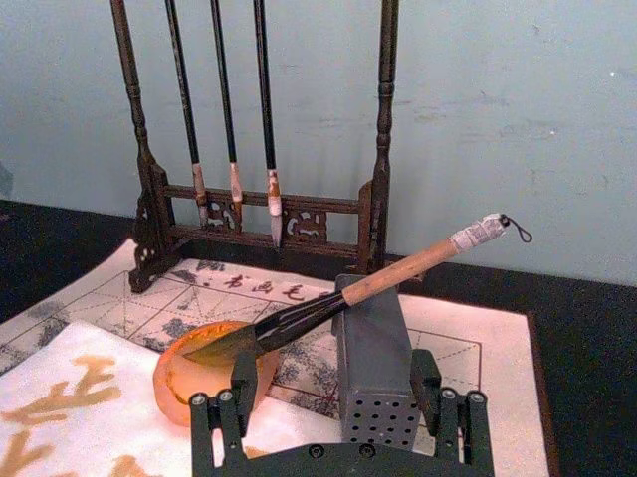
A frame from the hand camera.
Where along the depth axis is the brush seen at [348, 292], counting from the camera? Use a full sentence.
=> Relative to the camera, the brush seen at [348, 292] sits at a depth of 26.1 centimeters.
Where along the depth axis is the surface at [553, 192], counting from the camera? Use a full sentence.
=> Relative to the camera, the surface at [553, 192] sits at a depth of 40.0 centimeters.
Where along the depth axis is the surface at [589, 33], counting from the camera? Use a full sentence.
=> Relative to the camera, the surface at [589, 33] sits at a depth of 33.6 centimeters.
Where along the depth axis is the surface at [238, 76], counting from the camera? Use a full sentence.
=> Relative to the camera, the surface at [238, 76] sits at a depth of 47.4 centimeters.
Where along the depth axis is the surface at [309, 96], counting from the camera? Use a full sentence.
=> Relative to the camera, the surface at [309, 96] sits at a depth of 45.3 centimeters.
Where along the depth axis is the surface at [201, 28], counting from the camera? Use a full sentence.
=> Relative to the camera, the surface at [201, 28] sits at a depth of 46.6 centimeters.
